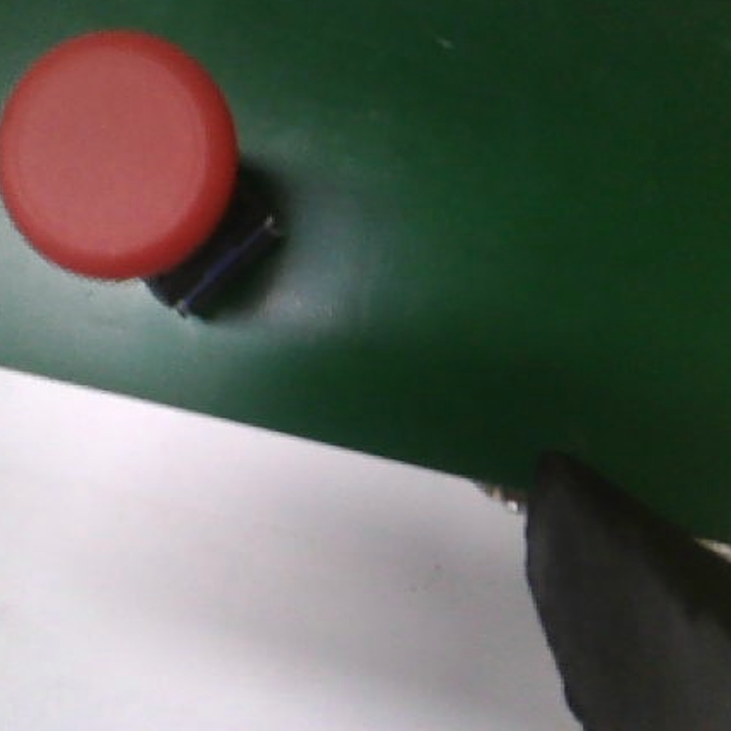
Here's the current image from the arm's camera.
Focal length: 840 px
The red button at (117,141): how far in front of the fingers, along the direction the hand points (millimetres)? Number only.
16

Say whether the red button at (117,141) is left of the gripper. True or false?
True.

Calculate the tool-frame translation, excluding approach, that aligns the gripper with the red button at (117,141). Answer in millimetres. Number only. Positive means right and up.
-21, 50

